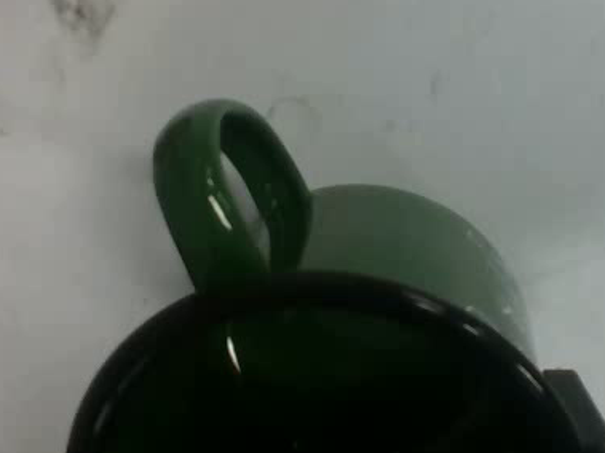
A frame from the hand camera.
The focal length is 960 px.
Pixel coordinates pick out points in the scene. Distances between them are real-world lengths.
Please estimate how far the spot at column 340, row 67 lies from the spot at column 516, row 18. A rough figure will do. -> 5 cm
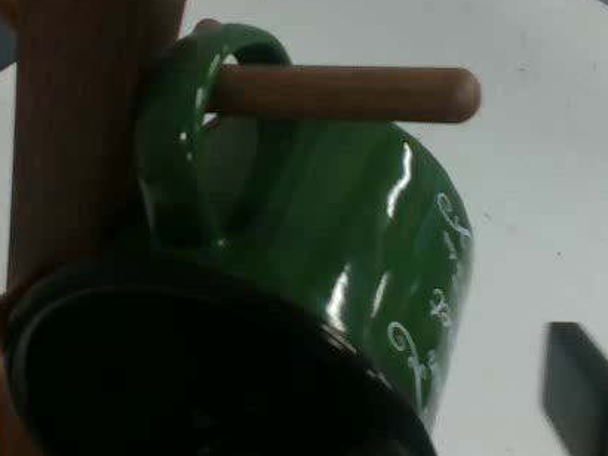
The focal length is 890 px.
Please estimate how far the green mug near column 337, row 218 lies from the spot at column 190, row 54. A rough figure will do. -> 4 cm
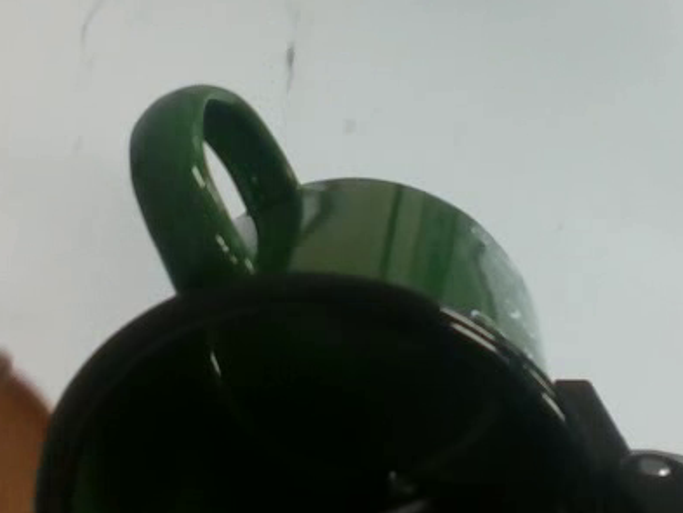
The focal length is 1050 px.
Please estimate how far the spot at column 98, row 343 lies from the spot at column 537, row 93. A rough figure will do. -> 31 cm
